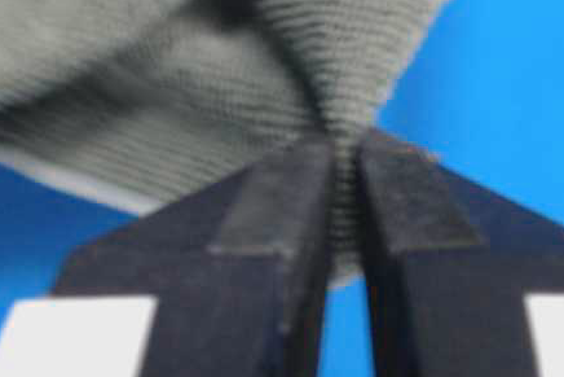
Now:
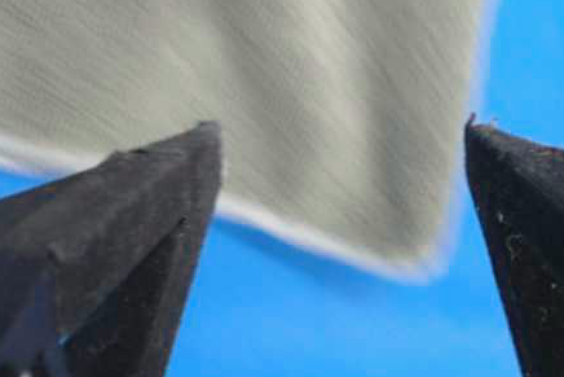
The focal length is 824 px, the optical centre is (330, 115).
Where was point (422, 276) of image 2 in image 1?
out of view
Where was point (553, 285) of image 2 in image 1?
on the gripper
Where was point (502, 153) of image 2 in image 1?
on the gripper
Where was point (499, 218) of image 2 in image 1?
on the gripper
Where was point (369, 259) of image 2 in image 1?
out of view
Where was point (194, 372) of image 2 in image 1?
out of view
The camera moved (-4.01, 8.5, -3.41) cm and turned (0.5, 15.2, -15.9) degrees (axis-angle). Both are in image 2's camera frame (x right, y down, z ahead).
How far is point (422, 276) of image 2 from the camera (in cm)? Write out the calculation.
In image 1: out of view, so can't triangulate
Estimated depth ≈ 26.9 cm
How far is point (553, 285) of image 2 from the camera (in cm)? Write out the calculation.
In image 1: it moves with the camera, so can't triangulate
Estimated depth ≈ 12.0 cm
